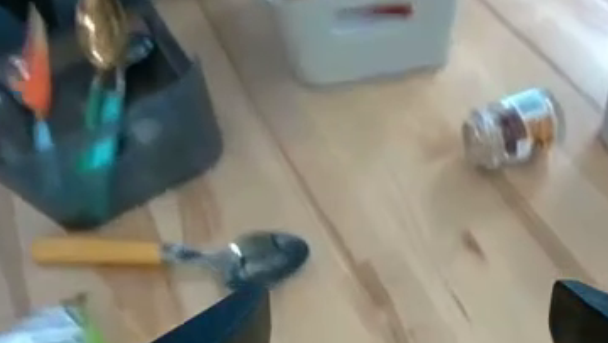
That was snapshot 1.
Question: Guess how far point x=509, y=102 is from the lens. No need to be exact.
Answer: 341 mm

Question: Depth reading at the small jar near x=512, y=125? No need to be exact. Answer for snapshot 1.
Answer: 331 mm

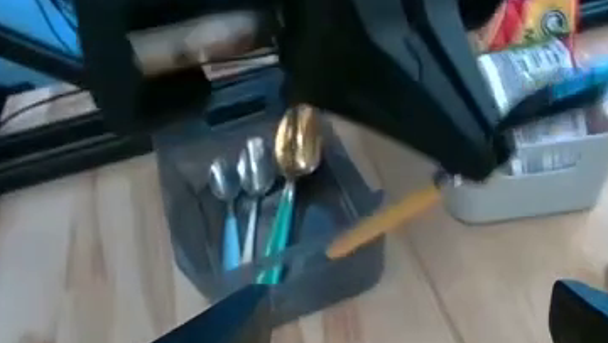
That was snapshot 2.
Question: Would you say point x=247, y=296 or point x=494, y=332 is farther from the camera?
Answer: Point x=494, y=332

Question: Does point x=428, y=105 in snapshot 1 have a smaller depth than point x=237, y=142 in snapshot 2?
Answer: Yes

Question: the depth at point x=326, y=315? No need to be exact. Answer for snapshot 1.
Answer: 315 mm

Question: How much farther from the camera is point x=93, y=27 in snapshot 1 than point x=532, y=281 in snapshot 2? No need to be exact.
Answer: 76 mm

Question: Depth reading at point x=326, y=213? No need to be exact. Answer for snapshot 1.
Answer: 359 mm

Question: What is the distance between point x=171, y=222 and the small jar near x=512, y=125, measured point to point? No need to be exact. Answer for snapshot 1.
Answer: 229 mm

